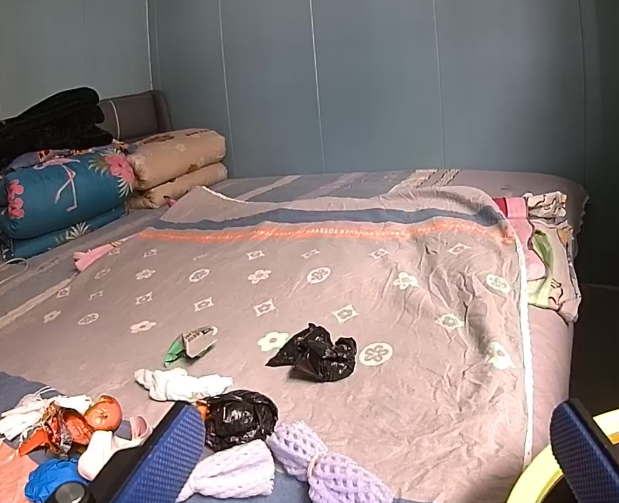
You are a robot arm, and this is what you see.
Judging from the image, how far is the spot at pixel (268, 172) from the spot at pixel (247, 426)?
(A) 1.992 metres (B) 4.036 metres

(A)

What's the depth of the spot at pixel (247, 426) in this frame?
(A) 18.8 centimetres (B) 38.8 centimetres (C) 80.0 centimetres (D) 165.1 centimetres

(B)

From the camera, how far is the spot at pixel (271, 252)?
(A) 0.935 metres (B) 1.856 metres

(A)

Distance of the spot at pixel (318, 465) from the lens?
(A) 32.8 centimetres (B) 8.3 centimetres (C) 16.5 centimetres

(A)

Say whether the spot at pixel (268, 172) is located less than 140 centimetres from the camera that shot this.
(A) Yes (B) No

(B)

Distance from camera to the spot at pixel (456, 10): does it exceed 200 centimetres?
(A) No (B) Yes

(A)

